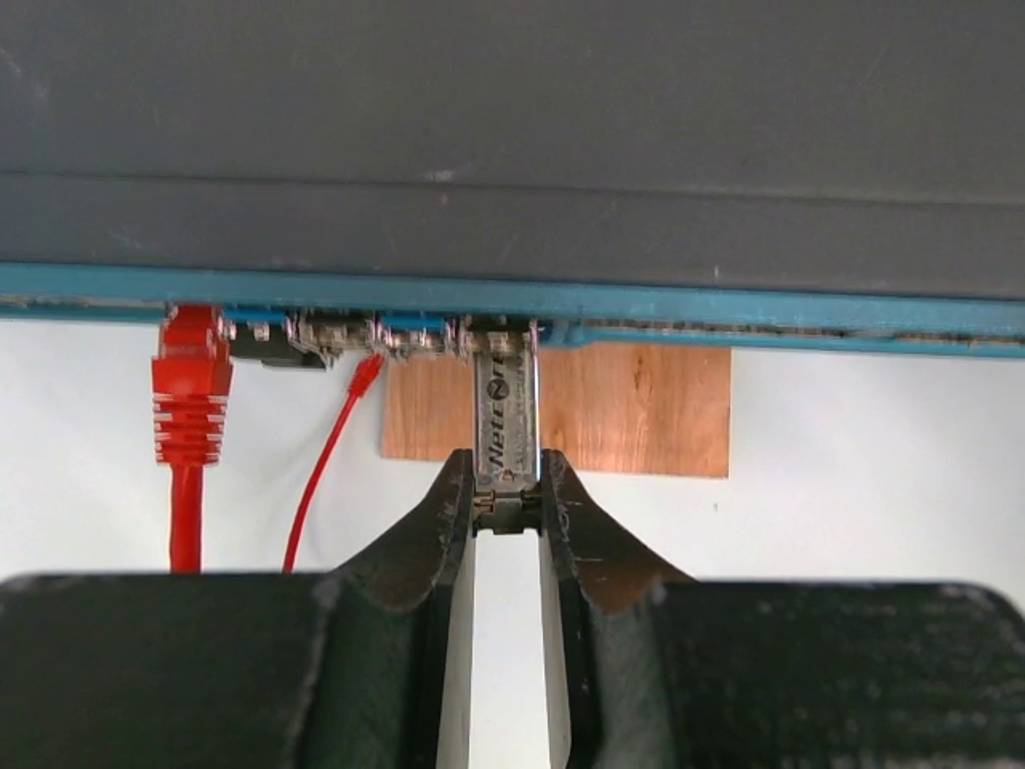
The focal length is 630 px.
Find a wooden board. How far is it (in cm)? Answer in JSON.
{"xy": [625, 407], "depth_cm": 39.7}
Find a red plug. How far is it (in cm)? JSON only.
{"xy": [194, 361], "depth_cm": 12.6}
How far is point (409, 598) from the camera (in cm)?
6.9
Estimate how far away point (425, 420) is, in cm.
40.5
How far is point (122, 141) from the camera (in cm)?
10.7
